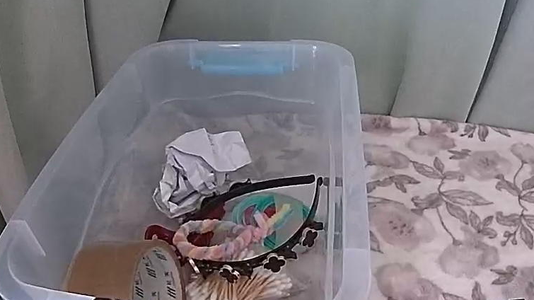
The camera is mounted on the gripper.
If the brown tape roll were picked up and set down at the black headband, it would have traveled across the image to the right.
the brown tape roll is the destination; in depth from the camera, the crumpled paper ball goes closer
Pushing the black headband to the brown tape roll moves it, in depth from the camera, closer
